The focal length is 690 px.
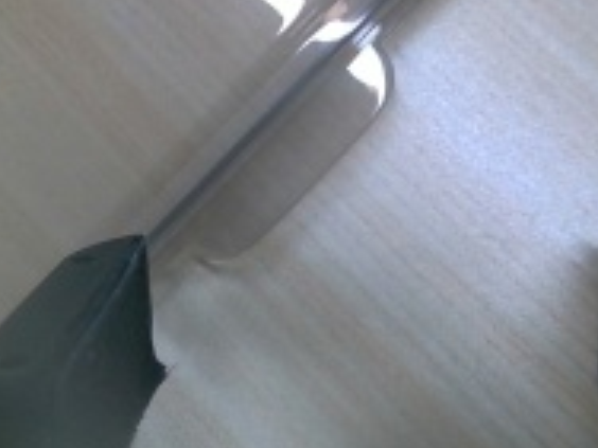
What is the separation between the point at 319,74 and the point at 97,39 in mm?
41

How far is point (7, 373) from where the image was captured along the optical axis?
64mm

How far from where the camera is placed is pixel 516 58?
0.370ft

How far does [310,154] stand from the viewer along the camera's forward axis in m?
0.116

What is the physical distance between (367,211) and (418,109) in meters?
0.019

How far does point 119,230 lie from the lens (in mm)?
120

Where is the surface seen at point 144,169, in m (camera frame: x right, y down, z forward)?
(-0.026, -0.009, 0.120)

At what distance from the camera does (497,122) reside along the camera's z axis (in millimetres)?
112

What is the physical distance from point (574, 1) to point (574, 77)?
0.042ft

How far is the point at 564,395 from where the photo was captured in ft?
0.349

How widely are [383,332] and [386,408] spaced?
0.012m

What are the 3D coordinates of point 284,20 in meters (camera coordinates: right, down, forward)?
(-0.002, -0.035, 0.119)

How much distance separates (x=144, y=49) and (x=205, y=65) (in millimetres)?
11

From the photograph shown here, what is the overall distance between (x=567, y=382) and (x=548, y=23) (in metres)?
0.058

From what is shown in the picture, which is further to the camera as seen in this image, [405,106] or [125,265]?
[405,106]

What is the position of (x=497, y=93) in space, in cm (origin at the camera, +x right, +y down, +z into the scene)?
(3.3, -2.1, 11.3)

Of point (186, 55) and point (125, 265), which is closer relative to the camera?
point (125, 265)

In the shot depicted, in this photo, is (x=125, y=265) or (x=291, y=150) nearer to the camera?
(x=125, y=265)

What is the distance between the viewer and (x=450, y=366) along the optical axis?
0.109m

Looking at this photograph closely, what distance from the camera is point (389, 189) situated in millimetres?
114

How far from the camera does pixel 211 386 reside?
11.5 centimetres
